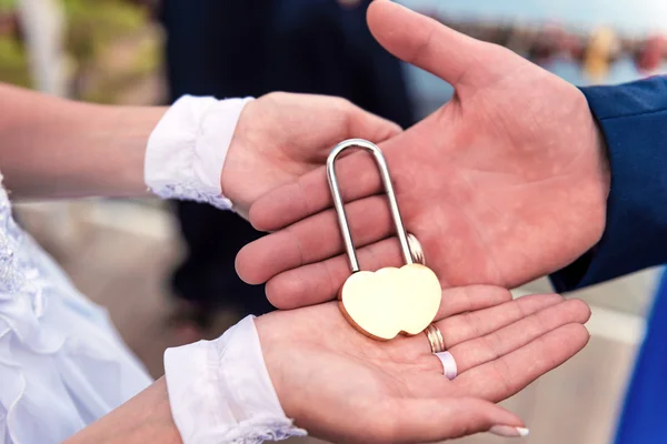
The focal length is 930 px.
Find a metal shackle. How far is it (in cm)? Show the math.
Position in the image: (341, 205)
Endpoints: (348, 140), (406, 263)
Size in pixels = √((406 − 348)² + (263 − 140)²) = 136 px
Real size ≈ 6.3 cm
Depth = focal length × real size ÷ size in pixels = 930 × 6.3 ÷ 136 = 43.1 cm
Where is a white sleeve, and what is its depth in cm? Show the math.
Position in the image: (192, 149)
Endpoints: (170, 198), (215, 99)
Size in pixels = √((215 − 170)² + (198 − 99)²) = 109 px
Real size ≈ 5.2 cm
Depth = focal length × real size ÷ size in pixels = 930 × 5.2 ÷ 109 = 44.4 cm
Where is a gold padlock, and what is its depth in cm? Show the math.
Position in the image: (385, 285)
Endpoints: (347, 141), (400, 332)
Size in pixels = √((400 − 347)² + (332 − 141)²) = 198 px
Real size ≈ 8.5 cm
Depth = focal length × real size ÷ size in pixels = 930 × 8.5 ÷ 198 = 39.9 cm
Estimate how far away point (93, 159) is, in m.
0.451
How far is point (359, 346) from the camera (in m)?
0.382
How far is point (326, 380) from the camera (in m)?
0.355
